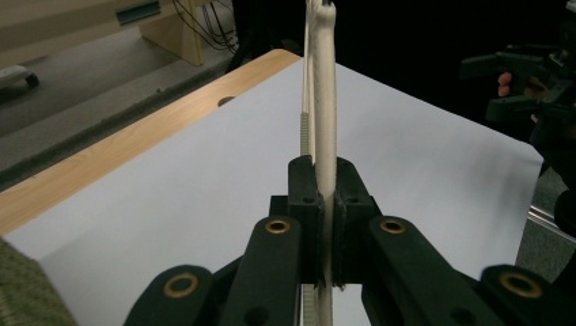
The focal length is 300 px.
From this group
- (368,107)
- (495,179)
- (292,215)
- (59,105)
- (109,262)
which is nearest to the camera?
(292,215)

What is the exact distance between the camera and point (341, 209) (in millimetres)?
80

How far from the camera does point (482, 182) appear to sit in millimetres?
446

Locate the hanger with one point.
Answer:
[324,107]

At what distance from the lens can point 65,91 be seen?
149.2 centimetres

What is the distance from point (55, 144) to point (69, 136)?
0.212ft

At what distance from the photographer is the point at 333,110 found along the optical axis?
0.085 metres

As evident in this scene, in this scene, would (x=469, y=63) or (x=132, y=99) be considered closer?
(x=469, y=63)

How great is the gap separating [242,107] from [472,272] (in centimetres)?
42.4

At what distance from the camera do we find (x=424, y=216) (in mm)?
400

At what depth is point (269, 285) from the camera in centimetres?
5.4

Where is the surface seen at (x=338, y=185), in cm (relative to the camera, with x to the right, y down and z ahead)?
(1.5, 0.7, 9.0)

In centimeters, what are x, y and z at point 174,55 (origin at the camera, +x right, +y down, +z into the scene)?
(-69.4, -65.8, 178.9)

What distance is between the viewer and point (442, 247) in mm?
370

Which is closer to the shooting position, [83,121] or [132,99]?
[83,121]

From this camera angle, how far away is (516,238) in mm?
384

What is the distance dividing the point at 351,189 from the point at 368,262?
0.070ft

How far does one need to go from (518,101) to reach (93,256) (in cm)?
49.0
